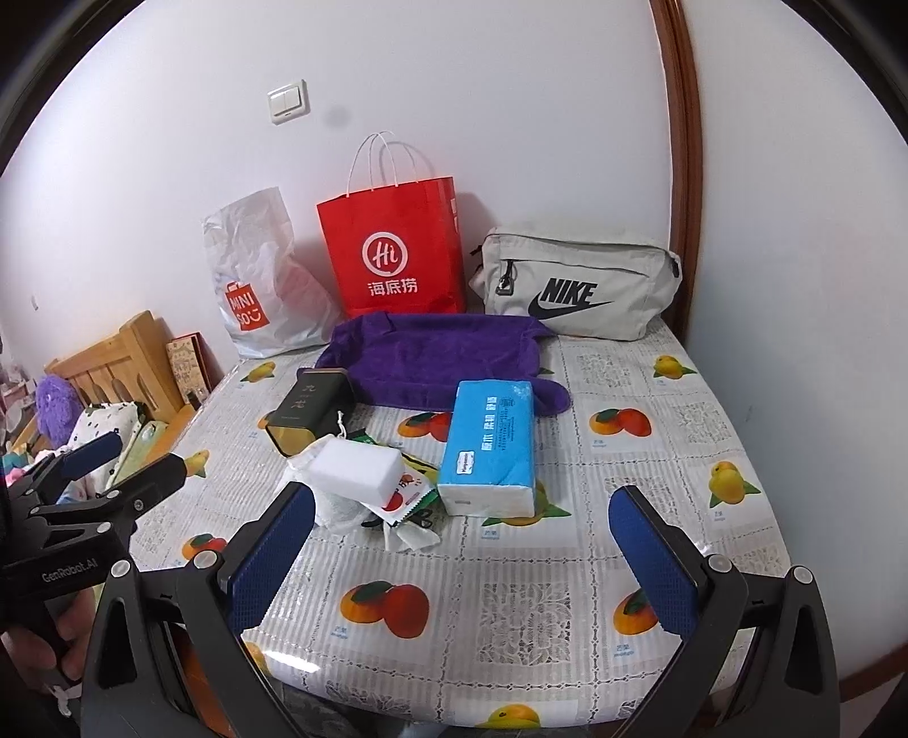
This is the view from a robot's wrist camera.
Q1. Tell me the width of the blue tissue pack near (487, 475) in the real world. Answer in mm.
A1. 86 mm

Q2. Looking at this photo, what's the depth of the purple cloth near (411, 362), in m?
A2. 0.57 m

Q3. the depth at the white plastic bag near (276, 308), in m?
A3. 0.56 m

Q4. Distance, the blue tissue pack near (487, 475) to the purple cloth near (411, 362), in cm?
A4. 30 cm

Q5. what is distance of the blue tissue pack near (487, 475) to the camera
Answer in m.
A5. 0.31 m

